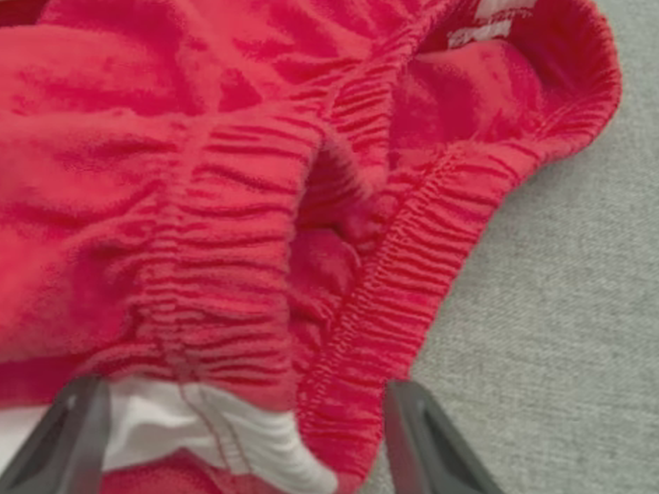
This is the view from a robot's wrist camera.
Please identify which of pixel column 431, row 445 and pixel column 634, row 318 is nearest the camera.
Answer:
pixel column 431, row 445
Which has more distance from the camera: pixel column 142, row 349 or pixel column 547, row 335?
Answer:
pixel column 547, row 335
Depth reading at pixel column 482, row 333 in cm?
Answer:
15
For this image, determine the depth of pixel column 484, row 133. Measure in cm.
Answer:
19
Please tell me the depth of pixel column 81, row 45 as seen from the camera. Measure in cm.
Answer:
19
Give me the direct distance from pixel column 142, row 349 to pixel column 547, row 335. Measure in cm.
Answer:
9
